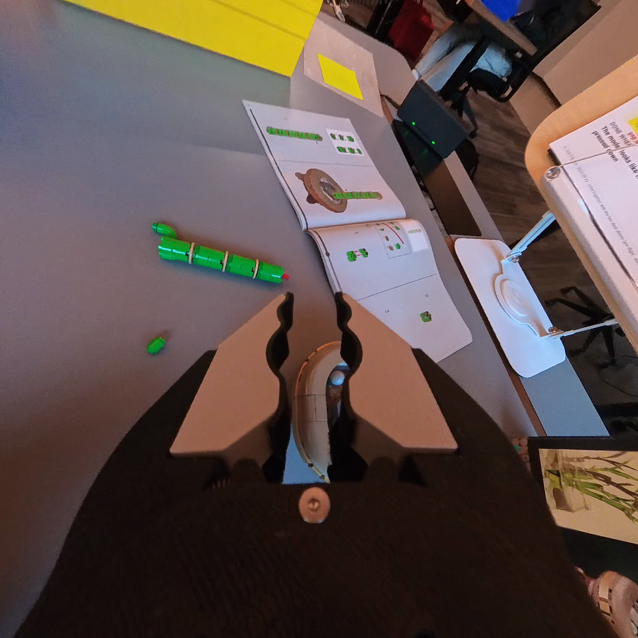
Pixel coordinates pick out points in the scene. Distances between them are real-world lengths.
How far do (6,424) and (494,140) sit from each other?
413.9 cm

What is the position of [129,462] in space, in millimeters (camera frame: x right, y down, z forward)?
(-43, 33, 61)

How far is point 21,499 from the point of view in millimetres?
140

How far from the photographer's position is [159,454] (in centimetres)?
6.3

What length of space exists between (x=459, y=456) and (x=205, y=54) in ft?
1.597

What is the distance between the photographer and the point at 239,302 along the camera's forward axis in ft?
0.764

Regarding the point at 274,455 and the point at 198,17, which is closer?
the point at 274,455

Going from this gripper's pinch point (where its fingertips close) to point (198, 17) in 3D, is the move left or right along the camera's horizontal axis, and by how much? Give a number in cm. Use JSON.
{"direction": "left", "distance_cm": 13.7}

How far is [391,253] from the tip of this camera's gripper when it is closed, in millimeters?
208

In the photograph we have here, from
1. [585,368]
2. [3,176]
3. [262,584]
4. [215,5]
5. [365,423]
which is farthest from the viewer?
[585,368]

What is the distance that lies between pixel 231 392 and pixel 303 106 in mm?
448

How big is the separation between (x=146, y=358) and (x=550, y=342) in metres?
0.545

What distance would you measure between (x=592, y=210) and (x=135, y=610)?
420 millimetres

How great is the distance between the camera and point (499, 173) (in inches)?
105.33

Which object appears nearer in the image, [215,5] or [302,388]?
[302,388]

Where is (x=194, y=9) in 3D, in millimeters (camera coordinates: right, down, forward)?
(-140, -347, 301)

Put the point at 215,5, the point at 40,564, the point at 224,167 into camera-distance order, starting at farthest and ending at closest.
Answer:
the point at 215,5, the point at 224,167, the point at 40,564

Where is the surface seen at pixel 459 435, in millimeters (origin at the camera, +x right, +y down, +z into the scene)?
(35, 29, 66)

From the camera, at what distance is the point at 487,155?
271.3 centimetres

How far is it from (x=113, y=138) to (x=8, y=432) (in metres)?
0.242

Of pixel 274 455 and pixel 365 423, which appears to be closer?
pixel 365 423

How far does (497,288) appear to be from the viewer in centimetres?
41.0

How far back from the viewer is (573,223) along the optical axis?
28.3 cm

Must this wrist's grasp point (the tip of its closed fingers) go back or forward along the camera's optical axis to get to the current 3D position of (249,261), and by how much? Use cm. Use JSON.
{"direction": "forward", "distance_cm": 8.1}

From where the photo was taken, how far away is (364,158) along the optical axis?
1.322 ft

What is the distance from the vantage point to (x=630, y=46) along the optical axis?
14.463 ft

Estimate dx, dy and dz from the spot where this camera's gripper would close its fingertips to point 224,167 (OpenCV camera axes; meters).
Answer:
(-0.097, -0.146, 0.128)
